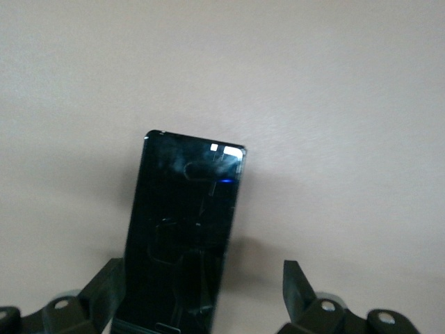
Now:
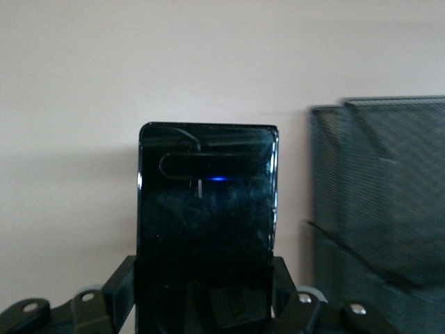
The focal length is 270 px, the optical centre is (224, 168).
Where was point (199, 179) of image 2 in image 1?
moved
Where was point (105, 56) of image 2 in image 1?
out of view
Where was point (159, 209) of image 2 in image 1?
moved
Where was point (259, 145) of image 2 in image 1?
moved
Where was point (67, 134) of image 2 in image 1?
[362, 66]
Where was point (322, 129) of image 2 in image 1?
out of view
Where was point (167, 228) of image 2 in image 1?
moved
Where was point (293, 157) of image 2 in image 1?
out of view
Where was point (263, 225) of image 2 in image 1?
moved
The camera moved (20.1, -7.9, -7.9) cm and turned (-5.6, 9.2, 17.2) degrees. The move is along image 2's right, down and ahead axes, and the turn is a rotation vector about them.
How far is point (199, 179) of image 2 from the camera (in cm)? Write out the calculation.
In image 1: it moved, so can't triangulate
Estimated depth: about 13.0 cm
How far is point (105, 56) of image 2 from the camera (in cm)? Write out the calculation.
In image 1: out of view, so can't triangulate
Estimated depth: about 27.3 cm
